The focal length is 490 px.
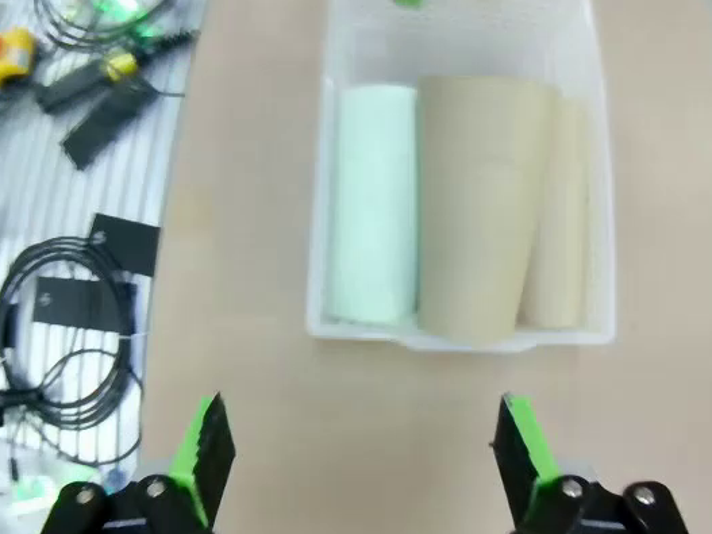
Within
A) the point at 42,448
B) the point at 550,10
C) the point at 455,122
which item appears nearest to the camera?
the point at 455,122

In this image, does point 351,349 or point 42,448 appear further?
point 42,448

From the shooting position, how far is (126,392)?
0.52 meters

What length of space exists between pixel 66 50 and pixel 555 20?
626 mm

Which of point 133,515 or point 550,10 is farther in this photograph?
point 550,10

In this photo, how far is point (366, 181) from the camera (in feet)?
1.04

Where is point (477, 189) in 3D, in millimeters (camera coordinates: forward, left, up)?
(265, -67, 43)

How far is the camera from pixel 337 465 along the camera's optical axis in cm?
36.6

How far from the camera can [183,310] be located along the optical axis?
0.39 meters

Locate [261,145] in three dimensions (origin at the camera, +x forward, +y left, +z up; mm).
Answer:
(419, 83, 107)

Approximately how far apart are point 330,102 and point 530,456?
286 millimetres

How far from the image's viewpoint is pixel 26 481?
46.6cm

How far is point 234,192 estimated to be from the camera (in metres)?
0.41

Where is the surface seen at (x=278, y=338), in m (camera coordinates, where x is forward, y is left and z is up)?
(0.387, 0.062, -0.057)

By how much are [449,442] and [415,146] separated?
22.6 cm

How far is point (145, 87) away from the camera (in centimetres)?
58.1

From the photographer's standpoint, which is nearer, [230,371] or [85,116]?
[230,371]

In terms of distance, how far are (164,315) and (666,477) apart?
467mm

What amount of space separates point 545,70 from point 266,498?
0.45 m

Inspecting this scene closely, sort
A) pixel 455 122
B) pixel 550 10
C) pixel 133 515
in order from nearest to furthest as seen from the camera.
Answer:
pixel 133 515, pixel 455 122, pixel 550 10

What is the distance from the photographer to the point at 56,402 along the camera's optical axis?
51.7 cm

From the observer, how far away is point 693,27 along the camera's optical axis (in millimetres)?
437

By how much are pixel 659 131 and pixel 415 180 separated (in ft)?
0.95
